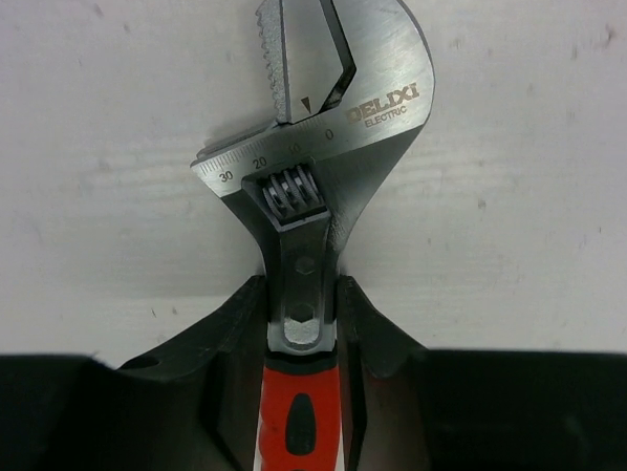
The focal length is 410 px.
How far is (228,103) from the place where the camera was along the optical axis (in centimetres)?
11.5

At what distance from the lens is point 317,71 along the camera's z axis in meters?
0.102

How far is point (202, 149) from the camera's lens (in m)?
0.119

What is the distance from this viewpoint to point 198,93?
11.3 cm

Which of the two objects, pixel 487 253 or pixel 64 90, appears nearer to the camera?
pixel 64 90

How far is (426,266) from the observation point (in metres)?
0.148

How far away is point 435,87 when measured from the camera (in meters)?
0.115

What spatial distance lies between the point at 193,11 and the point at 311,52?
1.26 inches

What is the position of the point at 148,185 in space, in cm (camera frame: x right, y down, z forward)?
(-5.1, -1.5, 12.6)

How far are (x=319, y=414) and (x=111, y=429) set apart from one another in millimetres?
117

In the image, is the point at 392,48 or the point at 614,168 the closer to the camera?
the point at 392,48

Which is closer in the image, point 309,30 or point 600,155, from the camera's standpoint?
point 309,30

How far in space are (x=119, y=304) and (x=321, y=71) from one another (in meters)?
0.109

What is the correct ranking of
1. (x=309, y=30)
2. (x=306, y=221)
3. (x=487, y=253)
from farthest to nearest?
(x=487, y=253) > (x=306, y=221) > (x=309, y=30)

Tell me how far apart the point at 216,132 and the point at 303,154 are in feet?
0.088

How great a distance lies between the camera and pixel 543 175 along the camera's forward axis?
13.1 centimetres

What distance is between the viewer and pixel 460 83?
115 millimetres

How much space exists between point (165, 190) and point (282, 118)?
0.045m

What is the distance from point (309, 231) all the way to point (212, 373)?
0.207ft

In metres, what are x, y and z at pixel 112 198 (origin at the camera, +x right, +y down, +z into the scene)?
(-0.062, -0.011, 0.127)

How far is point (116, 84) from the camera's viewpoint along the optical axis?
110mm

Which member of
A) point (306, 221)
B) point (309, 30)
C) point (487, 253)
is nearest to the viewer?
point (309, 30)

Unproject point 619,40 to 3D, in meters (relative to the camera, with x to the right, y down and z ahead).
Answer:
(0.084, -0.054, 0.111)
